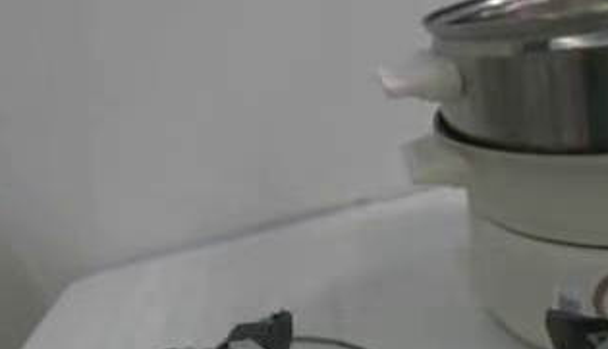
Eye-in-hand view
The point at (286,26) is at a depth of 697 mm.
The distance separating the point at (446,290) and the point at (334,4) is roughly 341 mm.
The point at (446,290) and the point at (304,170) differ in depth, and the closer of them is the point at (446,290).
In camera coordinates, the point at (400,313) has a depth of 500 mm.
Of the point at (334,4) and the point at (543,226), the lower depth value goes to the point at (543,226).
